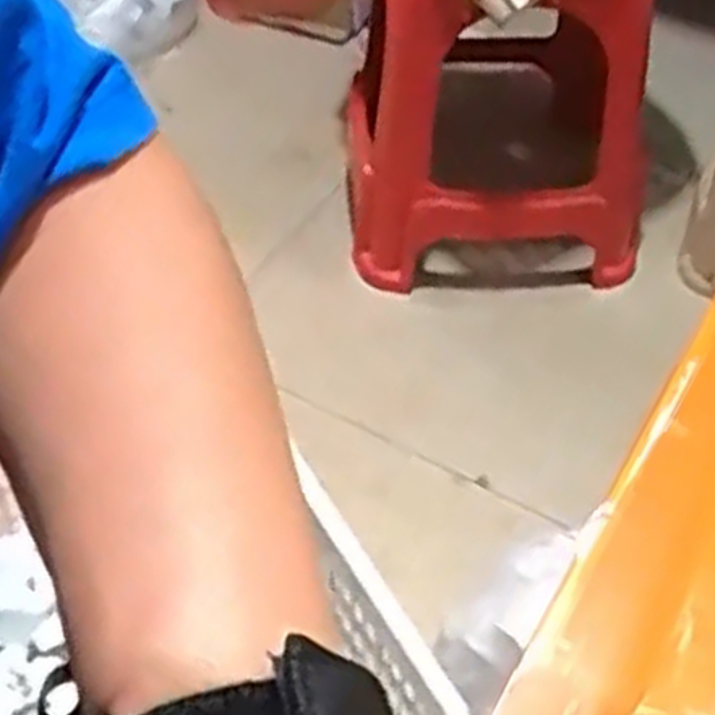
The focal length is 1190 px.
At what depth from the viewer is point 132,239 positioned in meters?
0.28

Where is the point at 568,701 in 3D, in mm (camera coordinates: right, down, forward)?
(49, 79, 279)

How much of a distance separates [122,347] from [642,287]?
4.115 ft

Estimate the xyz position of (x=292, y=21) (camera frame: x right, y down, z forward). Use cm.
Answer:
(-9.6, -49.8, 173.8)

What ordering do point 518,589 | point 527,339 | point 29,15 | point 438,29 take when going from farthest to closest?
point 527,339
point 438,29
point 518,589
point 29,15

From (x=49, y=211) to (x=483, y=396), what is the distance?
3.562ft

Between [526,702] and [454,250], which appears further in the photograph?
[454,250]

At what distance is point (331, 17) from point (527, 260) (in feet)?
1.64

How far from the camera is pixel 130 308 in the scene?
276mm

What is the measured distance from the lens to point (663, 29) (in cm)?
182.9

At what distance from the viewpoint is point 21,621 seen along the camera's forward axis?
1048 mm

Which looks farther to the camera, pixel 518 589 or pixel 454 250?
pixel 454 250

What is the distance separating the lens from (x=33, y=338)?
0.27 m

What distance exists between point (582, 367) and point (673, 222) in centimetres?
24.8

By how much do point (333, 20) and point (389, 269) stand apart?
18.77 inches

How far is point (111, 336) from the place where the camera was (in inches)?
10.75

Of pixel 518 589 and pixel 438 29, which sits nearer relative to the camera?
pixel 518 589

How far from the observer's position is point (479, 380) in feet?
4.46

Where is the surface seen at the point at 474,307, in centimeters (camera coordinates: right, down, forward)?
(13.7, -6.0, 139.8)

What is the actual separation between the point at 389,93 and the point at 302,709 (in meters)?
1.09

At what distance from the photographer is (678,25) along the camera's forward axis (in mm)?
1785

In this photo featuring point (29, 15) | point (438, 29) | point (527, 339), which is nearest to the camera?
point (29, 15)

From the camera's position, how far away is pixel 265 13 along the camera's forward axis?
176.0 centimetres
